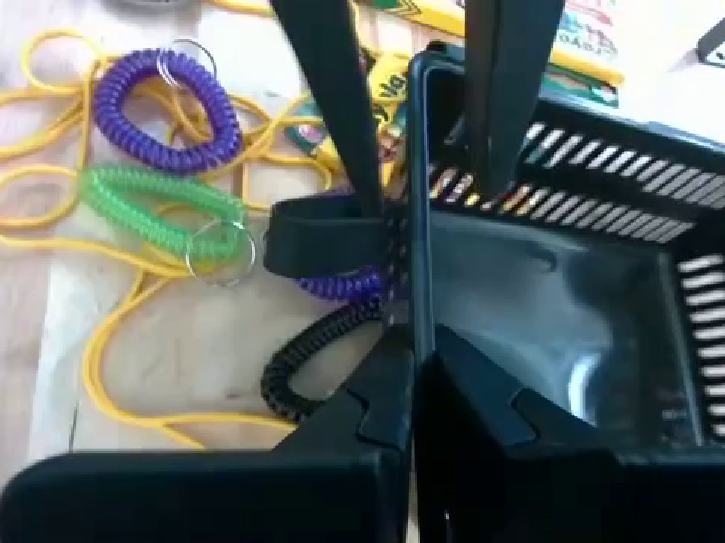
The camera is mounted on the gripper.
what depth is pixel x=373, y=371 at
=> Depth: 3.2 inches.
what depth is pixel x=497, y=269 at
=> Depth: 6.8 inches.
what depth is pixel x=718, y=249 at
=> Depth: 7.2 inches.
what depth is pixel x=52, y=222 at
=> Depth: 6.8 inches.
what depth is pixel x=12, y=61 at
=> Depth: 7.6 inches.
